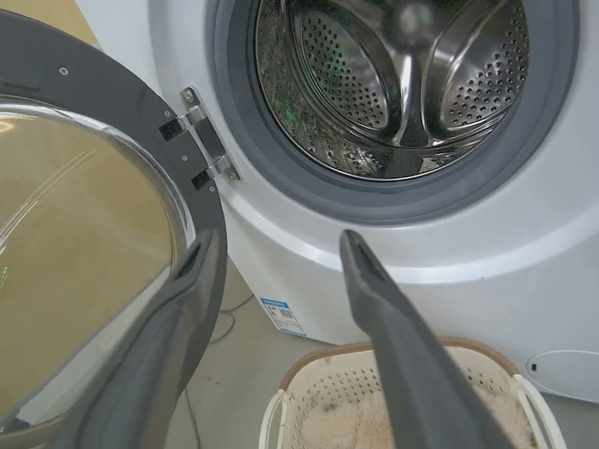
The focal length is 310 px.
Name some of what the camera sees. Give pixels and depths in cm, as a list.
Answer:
- drum [393, 80]: 61.8 cm
- big white front-loading washing machine [467, 249]: 35.1 cm

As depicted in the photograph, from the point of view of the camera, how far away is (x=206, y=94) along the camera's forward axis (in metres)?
0.376

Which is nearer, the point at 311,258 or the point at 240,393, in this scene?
the point at 311,258

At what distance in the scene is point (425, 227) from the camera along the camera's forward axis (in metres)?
0.359

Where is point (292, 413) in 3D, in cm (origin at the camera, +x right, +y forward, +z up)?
(-0.9, 42.1, -26.1)

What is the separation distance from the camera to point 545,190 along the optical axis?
28.1 cm

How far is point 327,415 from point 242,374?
30.9 centimetres

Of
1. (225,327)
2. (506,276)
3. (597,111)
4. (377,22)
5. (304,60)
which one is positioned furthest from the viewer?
(225,327)

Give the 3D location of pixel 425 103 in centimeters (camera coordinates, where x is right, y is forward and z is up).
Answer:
(24.8, 62.2, 24.0)

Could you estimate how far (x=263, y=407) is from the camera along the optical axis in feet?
1.916

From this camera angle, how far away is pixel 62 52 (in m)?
0.260

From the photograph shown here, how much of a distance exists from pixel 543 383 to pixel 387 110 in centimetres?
53.0

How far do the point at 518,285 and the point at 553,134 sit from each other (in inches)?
6.31

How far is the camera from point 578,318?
0.326 m

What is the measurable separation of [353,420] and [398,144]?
545 millimetres

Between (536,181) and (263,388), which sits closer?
(536,181)

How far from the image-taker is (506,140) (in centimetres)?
26.8

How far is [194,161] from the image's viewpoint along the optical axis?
39.3 centimetres
